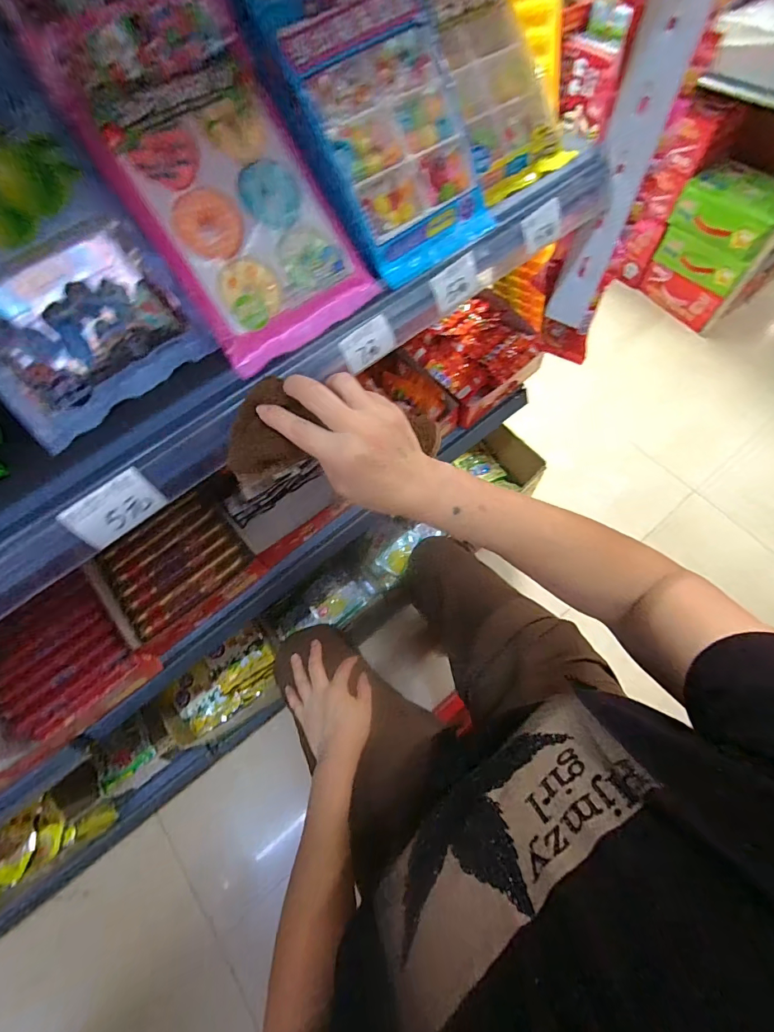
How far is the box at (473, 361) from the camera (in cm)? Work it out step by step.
Endpoints: (440, 387), (524, 324)
Physical span ≈ 18.7 cm
Span in the image = √((524 - 440)² + (387 - 324)²) = 105 px
Focal length ≈ 430 px
Distance = focal length × physical span / span in the image = 430 × 18.7 / 105 = 76.6 cm
